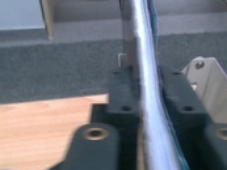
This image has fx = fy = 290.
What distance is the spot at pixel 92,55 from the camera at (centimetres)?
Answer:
149.1 centimetres
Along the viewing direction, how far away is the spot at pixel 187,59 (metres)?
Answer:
1.471 metres
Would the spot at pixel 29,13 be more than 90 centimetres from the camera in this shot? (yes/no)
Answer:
Yes
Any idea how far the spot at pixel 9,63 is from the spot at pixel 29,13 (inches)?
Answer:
11.1 inches
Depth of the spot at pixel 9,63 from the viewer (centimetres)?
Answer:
145.5 centimetres
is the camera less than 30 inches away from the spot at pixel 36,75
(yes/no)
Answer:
No
